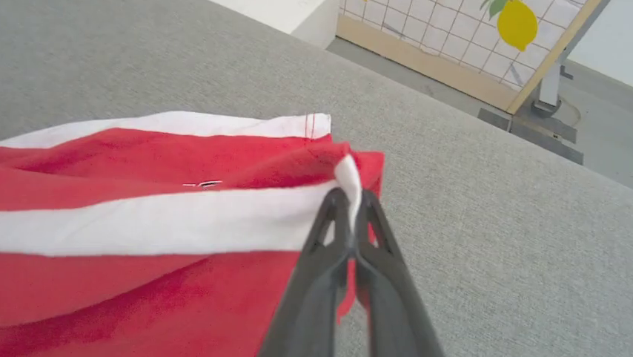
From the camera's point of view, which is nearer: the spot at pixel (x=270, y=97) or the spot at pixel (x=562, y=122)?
the spot at pixel (x=270, y=97)

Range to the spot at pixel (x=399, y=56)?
about 33.6 inches

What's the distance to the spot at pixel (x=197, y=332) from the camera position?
about 7.3 inches

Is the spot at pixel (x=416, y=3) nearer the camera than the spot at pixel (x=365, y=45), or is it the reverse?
the spot at pixel (x=416, y=3)

